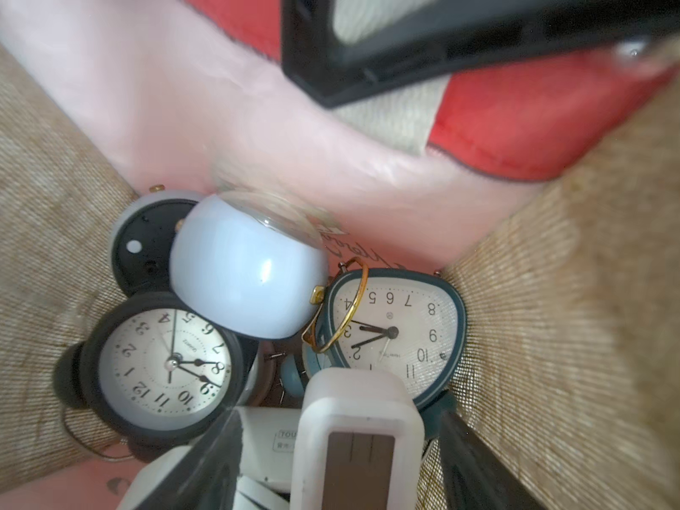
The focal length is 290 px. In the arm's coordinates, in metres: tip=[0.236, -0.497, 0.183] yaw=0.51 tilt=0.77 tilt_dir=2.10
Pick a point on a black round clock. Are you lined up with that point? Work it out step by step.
Black round clock: pixel (165, 366)
Going straight down, the gripper lands at: (348, 408)
Offset right in the picture ≈ -0.105 m
Offset up in the picture ≈ 0.013 m
Picture right, in the arm's axes = (cos(yaw), sin(yaw)) = (cos(0.51), sin(0.51)) = (0.873, 0.488)
Picture up, in the arm's axes = (-sin(yaw), cos(yaw)) = (-0.488, 0.873)
Move = offset right × picture right + offset up × picture up = -0.105 × (0.873, 0.488) + 0.013 × (-0.488, 0.873) = (-0.098, -0.040) m
New position = tip + move = (0.236, -0.497) + (-0.098, -0.040) = (0.138, -0.537) m
Distance to move = √((-0.098)² + (-0.040)²) = 0.106 m
Lined up (within 0.02 m)? 0.106 ≥ 0.02, so no
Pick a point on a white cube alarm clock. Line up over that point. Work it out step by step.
White cube alarm clock: pixel (355, 437)
Going straight down, the gripper lands at: (348, 408)
Offset right in the picture ≈ 0.003 m
Offset up in the picture ≈ -0.011 m
Picture right, in the arm's axes = (cos(yaw), sin(yaw)) = (cos(0.51), sin(0.51)) = (0.873, 0.488)
Picture up, in the arm's axes = (-sin(yaw), cos(yaw)) = (-0.488, 0.873)
Move = offset right × picture right + offset up × picture up = 0.003 × (0.873, 0.488) + (-0.011) × (-0.488, 0.873) = (0.008, -0.008) m
New position = tip + move = (0.236, -0.497) + (0.008, -0.008) = (0.244, -0.505) m
Distance to move = √(0.008² + (-0.008)²) = 0.011 m
Lined up before moving (within 0.02 m)? 0.011 < 0.02, so yes
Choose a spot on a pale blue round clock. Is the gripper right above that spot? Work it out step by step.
Pale blue round clock: pixel (244, 269)
Going straight down, the gripper lands at: (348, 408)
Offset right in the picture ≈ -0.051 m
Offset up in the picture ≈ 0.056 m
Picture right, in the arm's axes = (cos(yaw), sin(yaw)) = (cos(0.51), sin(0.51)) = (0.873, 0.488)
Picture up, in the arm's axes = (-sin(yaw), cos(yaw)) = (-0.488, 0.873)
Move = offset right × picture right + offset up × picture up = -0.051 × (0.873, 0.488) + 0.056 × (-0.488, 0.873) = (-0.072, 0.024) m
New position = tip + move = (0.236, -0.497) + (-0.072, 0.024) = (0.164, -0.473) m
Distance to move = √((-0.072)² + 0.024²) = 0.076 m
Lined up (within 0.02 m)? 0.076 ≥ 0.02, so no
